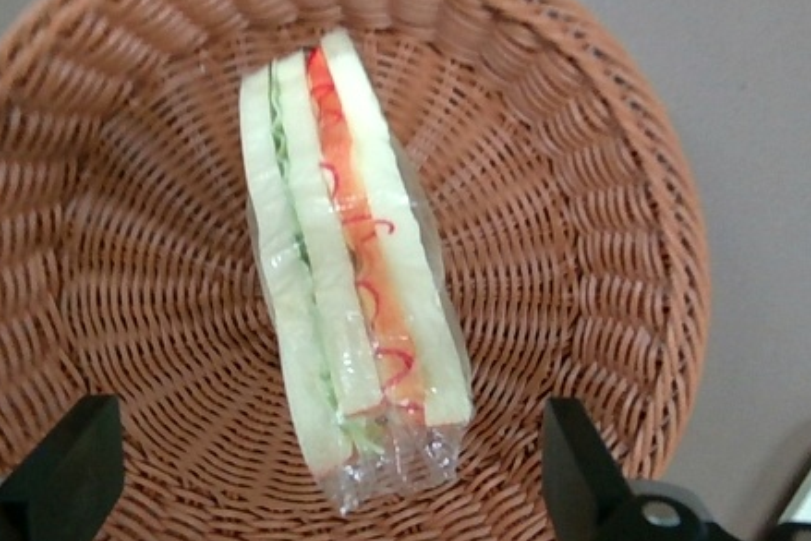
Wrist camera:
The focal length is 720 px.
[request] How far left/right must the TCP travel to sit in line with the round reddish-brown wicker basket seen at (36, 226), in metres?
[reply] Left by 0.130 metres.
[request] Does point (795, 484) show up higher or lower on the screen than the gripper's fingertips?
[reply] Lower.
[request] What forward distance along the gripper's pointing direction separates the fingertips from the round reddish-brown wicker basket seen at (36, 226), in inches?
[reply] About 5.0 inches.
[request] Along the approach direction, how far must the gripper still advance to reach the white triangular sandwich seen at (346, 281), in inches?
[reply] About 1.9 inches.
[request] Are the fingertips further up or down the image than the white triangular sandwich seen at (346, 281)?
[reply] Down.
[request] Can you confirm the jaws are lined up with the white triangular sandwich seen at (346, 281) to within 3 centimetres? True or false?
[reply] True.
